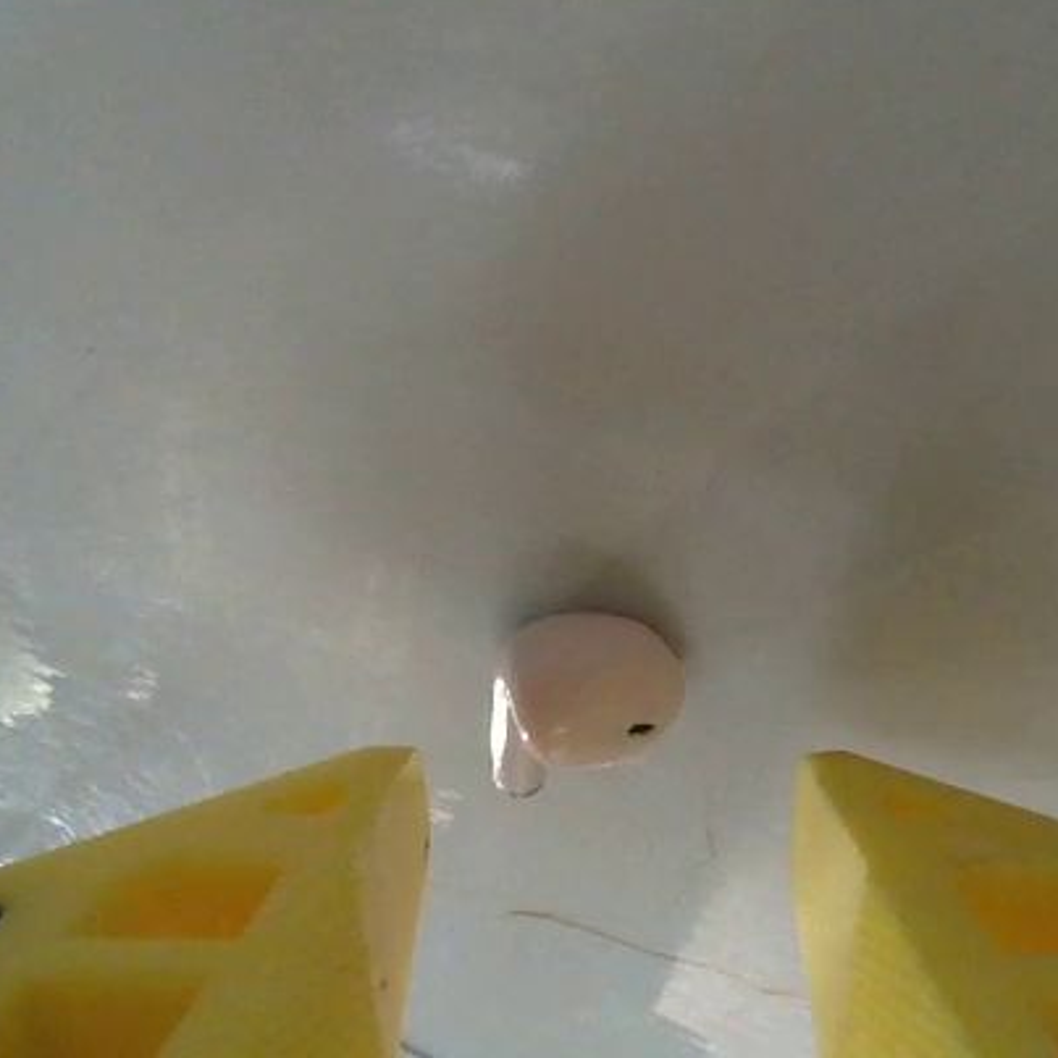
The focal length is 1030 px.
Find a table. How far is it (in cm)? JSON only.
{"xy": [812, 192], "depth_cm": 6.9}
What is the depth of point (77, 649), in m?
0.14
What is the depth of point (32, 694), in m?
0.15
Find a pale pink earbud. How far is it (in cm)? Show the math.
Pixel: (589, 694)
Edge pixels: (588, 615), (588, 765)
Size in pixels = 765 - 615 = 150 px
True size ≈ 1.4 cm
Depth = focal length · true size / size in pixels = 1030 · 1.4 / 150 = 9.6 cm
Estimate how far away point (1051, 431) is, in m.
0.07
